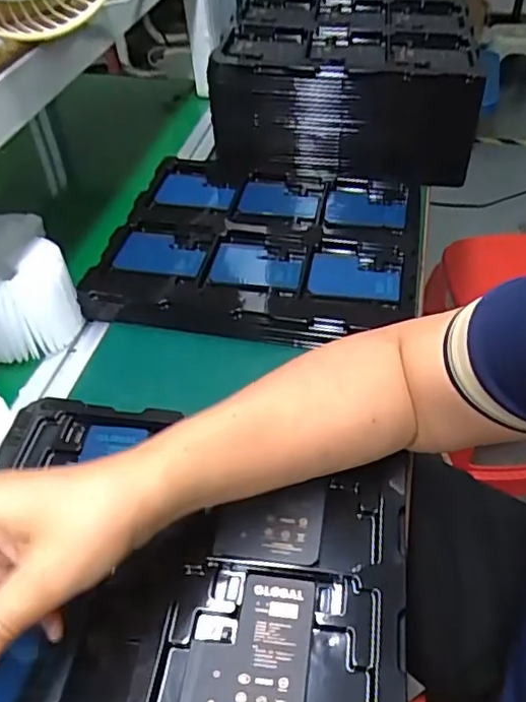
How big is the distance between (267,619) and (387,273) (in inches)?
14.42

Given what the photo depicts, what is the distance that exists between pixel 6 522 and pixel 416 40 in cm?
70.9

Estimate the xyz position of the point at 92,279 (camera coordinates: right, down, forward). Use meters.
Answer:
(-0.164, -0.067, 0.589)

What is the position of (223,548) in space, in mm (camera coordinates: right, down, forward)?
(-25, 125, 363)

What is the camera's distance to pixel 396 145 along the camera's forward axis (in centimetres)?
71.9

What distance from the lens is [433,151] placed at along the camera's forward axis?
0.707 meters

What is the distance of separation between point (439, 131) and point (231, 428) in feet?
1.699

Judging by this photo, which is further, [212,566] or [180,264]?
[180,264]

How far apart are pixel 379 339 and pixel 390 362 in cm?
2.8

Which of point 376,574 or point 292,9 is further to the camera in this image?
point 292,9

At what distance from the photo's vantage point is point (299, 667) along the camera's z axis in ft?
1.015

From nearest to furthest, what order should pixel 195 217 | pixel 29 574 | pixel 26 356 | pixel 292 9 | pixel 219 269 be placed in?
pixel 29 574 < pixel 26 356 < pixel 219 269 < pixel 195 217 < pixel 292 9

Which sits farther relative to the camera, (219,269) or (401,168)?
(401,168)

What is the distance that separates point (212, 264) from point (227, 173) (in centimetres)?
18.4

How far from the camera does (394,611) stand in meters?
0.323

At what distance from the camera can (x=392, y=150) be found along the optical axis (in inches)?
28.48

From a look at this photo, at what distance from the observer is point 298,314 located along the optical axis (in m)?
0.539

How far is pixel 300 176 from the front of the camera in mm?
737

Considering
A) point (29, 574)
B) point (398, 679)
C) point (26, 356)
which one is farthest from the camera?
point (26, 356)

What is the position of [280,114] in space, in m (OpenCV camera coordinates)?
(0.023, -0.276, 0.721)

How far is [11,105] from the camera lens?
49.8cm

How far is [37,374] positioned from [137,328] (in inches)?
3.91

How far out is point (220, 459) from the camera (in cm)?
31.6
